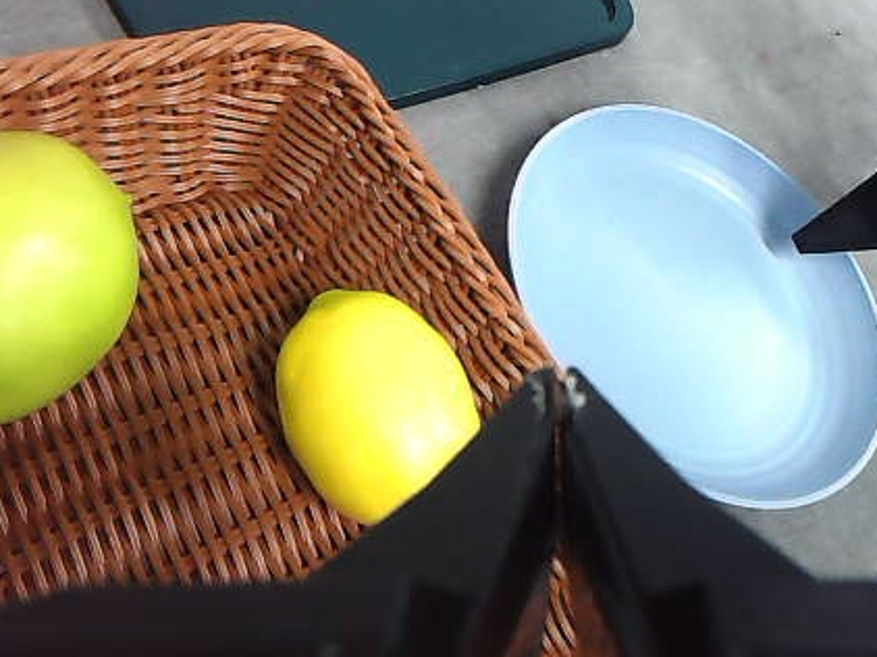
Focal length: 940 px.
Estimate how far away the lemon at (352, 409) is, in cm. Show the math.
Real size ≈ 5.6 cm
Edge pixels: (299, 462), (433, 329)
Size in pixels = √((433 - 299)² + (462 - 329)²) = 189 px
Distance from the camera = focal length · real size / size in pixels = 940 · 5.6 / 189 = 27.9 cm
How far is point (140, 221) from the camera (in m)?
0.328
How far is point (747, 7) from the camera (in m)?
0.616
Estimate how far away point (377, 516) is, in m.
0.274
